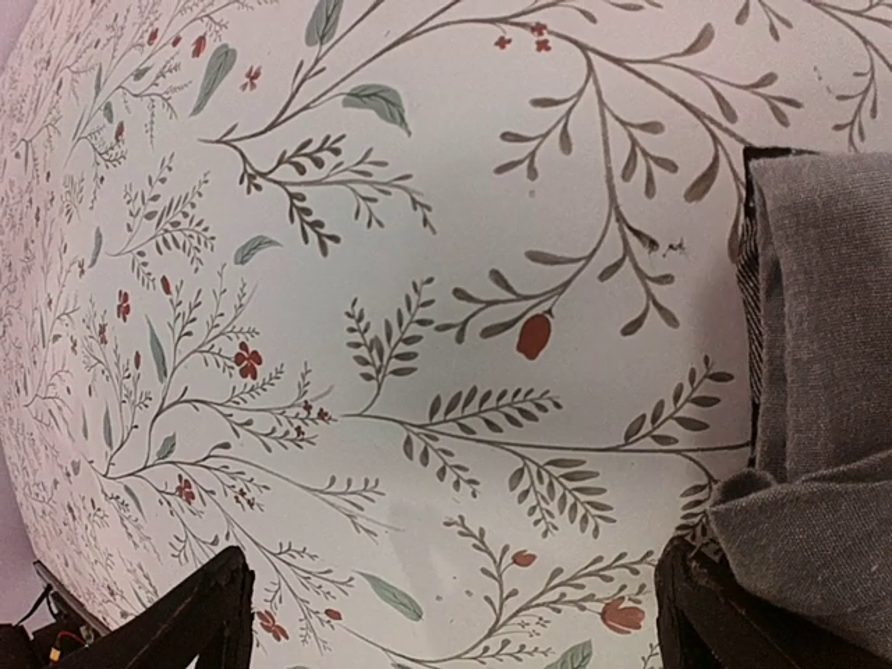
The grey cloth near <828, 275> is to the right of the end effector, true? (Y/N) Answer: Y
